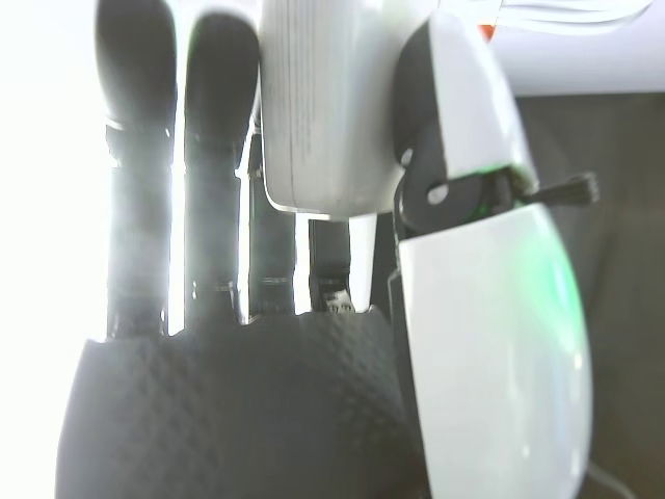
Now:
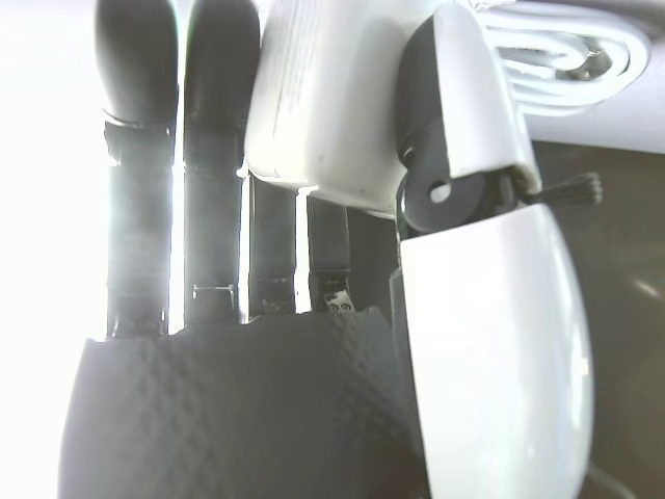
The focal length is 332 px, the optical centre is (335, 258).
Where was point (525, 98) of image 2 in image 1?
[561, 20]
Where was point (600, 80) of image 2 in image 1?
out of view
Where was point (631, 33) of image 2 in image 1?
out of view
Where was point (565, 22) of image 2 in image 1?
out of view
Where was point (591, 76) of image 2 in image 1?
out of view
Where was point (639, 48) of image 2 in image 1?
out of view
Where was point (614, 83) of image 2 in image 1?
out of view
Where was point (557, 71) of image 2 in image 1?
out of view
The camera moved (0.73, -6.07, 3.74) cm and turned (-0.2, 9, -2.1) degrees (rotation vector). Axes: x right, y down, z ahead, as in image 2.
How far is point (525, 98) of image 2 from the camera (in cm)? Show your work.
Same point in image 1: (561, 20)
Lens distortion: too large to triangulate
Depth by eye ~ 20.4 cm
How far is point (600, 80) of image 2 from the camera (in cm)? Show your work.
Same point in image 1: out of view, so can't triangulate
Depth by eye ~ 18.7 cm
